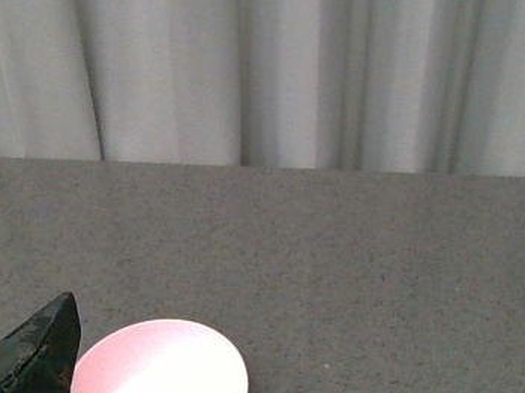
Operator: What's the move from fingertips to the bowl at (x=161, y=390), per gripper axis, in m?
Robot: 0.084 metres left, then 0.290 metres down, then 0.225 metres forward
